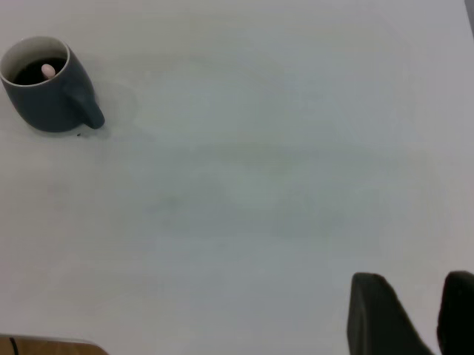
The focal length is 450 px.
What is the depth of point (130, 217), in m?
0.514
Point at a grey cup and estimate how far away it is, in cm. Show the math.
Position in the image: (46, 92)
Opposite edges: (15, 106), (85, 71)
Apparent size = √((85 - 15)² + (106 - 71)²) = 78 px
Actual size ≈ 9.1 cm
Depth = focal length · actual size / apparent size = 450 · 9.1 / 78 = 52.5 cm
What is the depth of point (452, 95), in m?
0.599
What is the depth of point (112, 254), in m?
0.494
